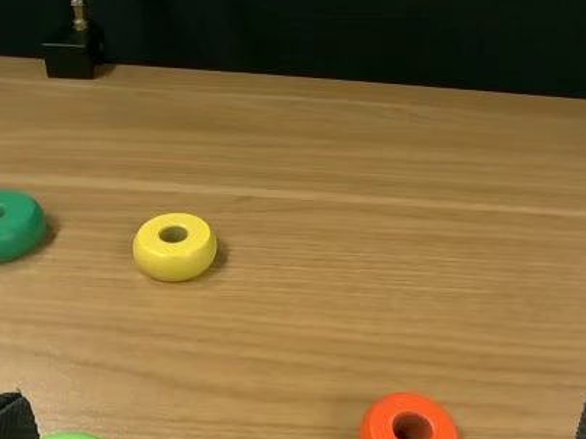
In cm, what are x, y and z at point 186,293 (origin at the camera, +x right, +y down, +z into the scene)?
(-6.1, 4.3, 32.5)

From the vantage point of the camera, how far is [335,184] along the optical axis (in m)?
0.43

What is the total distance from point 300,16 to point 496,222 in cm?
38.4

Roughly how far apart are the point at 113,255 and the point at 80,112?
0.21 m

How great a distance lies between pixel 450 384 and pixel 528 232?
6.30 inches

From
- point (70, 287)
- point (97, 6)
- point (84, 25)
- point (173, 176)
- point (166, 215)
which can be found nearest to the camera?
point (70, 287)

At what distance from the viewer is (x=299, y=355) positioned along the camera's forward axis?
29.3cm

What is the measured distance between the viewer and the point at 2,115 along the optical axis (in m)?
0.49

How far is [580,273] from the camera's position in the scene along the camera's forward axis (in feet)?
1.18

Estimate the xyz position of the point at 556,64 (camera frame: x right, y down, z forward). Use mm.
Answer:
(312, -184, 657)

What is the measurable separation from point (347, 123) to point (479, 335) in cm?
26.3

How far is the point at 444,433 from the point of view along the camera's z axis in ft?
0.77

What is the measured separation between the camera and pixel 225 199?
1.336ft

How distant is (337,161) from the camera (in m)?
0.46

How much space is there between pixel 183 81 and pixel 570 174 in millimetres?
376

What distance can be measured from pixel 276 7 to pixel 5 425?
2.108ft

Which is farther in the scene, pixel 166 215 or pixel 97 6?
pixel 97 6

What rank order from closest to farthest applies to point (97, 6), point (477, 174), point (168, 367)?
point (168, 367), point (477, 174), point (97, 6)

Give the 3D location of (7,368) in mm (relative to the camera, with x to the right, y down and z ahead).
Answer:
(-139, 73, 275)

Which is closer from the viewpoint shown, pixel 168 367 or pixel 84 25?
pixel 168 367

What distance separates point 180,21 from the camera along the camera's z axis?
0.69m

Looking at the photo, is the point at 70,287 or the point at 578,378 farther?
the point at 70,287

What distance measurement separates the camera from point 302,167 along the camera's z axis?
44.9 centimetres
